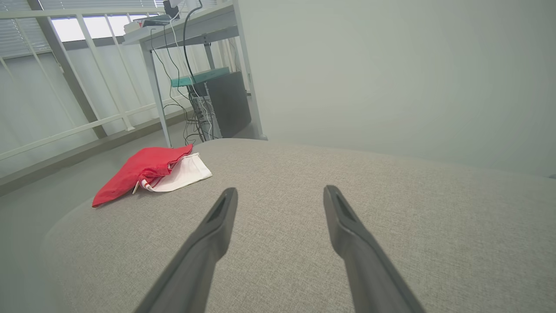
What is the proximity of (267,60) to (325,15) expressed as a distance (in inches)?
10.29

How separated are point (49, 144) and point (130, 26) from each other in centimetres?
154.5

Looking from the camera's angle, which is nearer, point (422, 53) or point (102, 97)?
point (422, 53)

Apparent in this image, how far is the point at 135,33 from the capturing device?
4.007 ft

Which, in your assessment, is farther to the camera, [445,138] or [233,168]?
[445,138]

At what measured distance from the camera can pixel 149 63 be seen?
145.7cm

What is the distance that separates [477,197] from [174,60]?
3.190 metres

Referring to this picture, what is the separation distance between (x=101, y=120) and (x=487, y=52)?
9.229 ft

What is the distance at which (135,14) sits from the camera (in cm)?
212.7

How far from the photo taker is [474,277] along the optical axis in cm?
18.4

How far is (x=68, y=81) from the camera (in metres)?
1.870

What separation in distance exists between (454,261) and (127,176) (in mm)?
517

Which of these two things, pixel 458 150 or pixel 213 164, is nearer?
pixel 213 164

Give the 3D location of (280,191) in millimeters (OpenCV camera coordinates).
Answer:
(6, 27, 345)

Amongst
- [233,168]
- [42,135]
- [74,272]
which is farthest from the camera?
[42,135]

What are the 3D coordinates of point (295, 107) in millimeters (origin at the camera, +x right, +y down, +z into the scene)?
(73, -264, 843)

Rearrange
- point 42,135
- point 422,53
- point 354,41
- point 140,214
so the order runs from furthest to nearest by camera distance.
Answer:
point 42,135
point 354,41
point 422,53
point 140,214

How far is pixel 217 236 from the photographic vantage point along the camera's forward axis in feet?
0.261

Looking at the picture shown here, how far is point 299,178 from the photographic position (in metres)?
0.371

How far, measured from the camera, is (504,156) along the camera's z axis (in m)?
0.536

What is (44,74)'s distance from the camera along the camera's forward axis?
1.761m

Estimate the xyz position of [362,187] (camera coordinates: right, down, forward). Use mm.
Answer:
(129, 20, 322)

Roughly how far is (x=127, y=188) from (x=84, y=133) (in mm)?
2418
